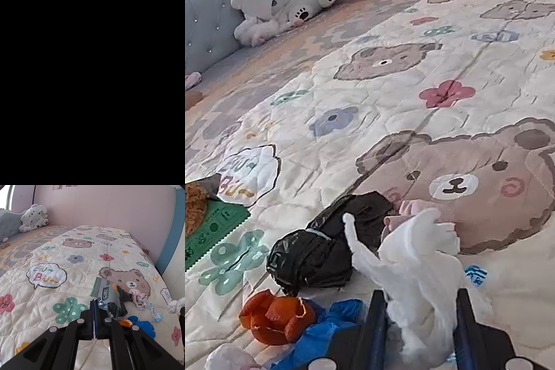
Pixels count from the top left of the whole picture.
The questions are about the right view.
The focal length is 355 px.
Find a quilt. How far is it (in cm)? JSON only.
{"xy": [533, 239], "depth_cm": 26.4}
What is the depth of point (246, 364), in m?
0.207
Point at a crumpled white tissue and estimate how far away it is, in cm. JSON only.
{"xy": [419, 279], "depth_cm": 12.0}
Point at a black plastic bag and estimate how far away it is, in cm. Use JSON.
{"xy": [316, 256], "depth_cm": 27.4}
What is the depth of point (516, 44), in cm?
60.0
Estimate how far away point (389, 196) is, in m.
0.346
